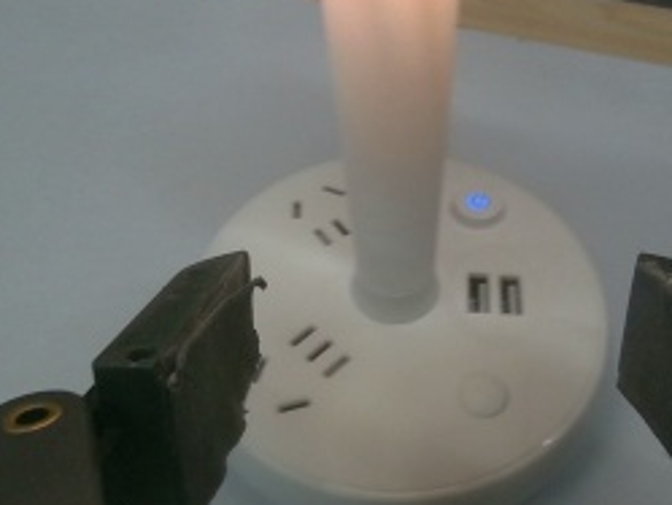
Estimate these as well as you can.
Q: Is the small glowing blue button at 476,206 set back farther from the camera than point 403,271? Format: JSON
A: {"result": true}
Q: How do point 376,117 and point 570,468 compare, which is closer to the camera? Format: JSON
A: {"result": "point 376,117"}
Q: What's the distance from my viewpoint to point 657,249? Use inches. A rough figure will do. Format: JSON
A: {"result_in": 8}
Q: how far between point 58,193 and the small glowing blue button at 476,206
Use inches. A rough figure will do. Format: JSON
A: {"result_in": 6}
Q: How far is point 117,136 from where the picture was taken? Use inches. A rough figure will do. Format: JSON
A: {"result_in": 10}
Q: Along the viewing direction, how far away is point 58,193? Use inches. A rough figure will do. Format: JSON
A: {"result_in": 9}
Q: I want to know how far point 292,155 is from the camera. Use inches. A rough figure will do. Format: JSON
A: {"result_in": 10}
